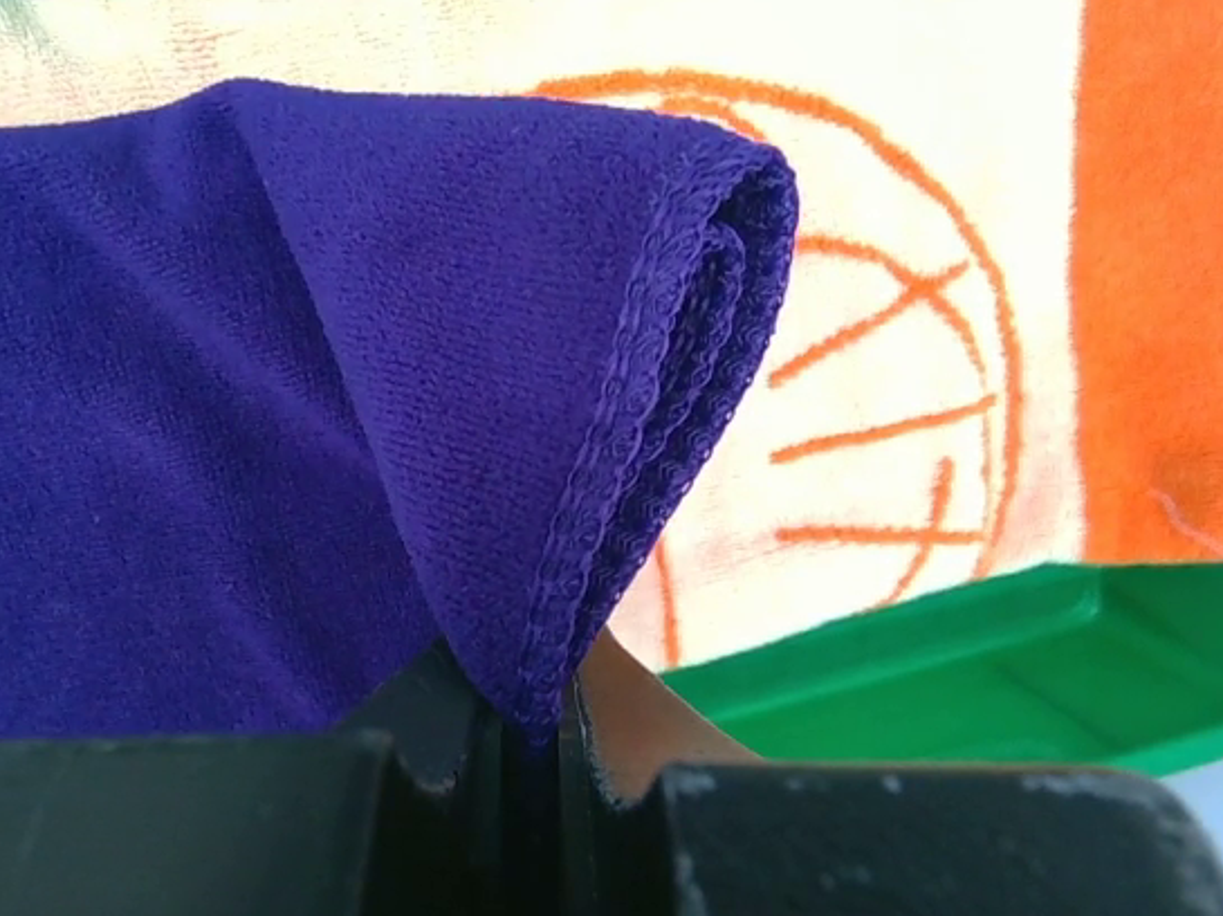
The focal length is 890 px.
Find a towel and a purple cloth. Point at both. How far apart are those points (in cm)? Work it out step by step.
Towel: at (997, 389), depth ≈ 24.0 cm
Purple cloth: at (230, 396), depth ≈ 15.4 cm
Difference across the image ≈ 17.9 cm
Depth difference = 24.0 - 15.4 = 8.6 cm
Distance = √(difference across the image² + depth difference²) = √(17.9² + 8.6²) = 19.9 cm
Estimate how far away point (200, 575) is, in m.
0.157
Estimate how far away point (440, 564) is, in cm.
10.0
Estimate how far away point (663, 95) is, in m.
0.197
